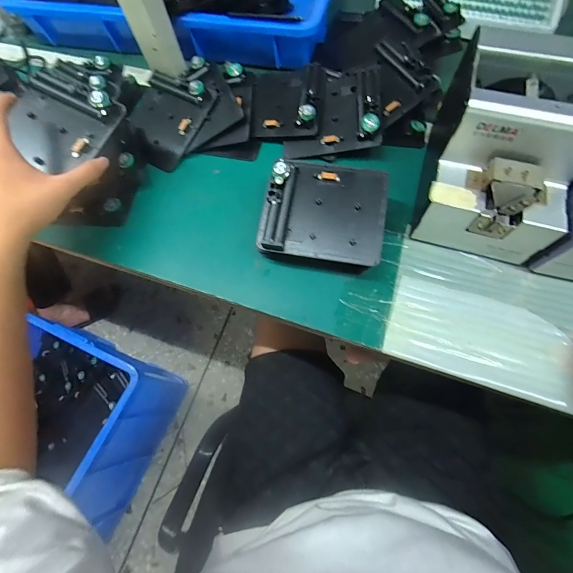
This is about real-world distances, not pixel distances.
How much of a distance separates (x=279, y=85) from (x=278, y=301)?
0.328 metres

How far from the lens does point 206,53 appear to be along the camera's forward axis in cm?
50.2

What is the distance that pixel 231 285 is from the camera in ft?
1.226

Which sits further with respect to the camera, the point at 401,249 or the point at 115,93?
the point at 115,93

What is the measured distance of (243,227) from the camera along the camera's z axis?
400 mm

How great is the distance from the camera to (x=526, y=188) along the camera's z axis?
274 mm

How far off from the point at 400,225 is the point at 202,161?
0.286m

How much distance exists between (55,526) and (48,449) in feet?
3.205

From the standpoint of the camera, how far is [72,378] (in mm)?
978

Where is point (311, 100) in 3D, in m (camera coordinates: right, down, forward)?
(0.034, -0.259, 0.411)

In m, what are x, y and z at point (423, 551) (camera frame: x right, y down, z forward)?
(0.120, 0.228, 0.298)

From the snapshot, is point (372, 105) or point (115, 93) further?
point (115, 93)

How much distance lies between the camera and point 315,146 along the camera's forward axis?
42.0 cm

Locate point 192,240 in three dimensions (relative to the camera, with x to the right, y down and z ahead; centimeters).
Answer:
(-12.2, -6.2, 40.5)

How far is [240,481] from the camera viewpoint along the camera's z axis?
20.31 inches

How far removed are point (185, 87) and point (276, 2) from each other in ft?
0.953

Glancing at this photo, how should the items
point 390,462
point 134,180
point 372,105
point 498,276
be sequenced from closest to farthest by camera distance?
point 498,276
point 372,105
point 134,180
point 390,462

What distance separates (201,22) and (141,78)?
13.1 centimetres

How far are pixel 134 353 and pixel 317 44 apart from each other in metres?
1.087

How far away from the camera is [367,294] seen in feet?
1.171

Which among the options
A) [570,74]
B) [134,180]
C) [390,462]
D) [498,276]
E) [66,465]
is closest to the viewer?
[570,74]

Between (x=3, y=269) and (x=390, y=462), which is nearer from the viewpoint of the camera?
(x=3, y=269)

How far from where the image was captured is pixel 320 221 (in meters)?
0.342
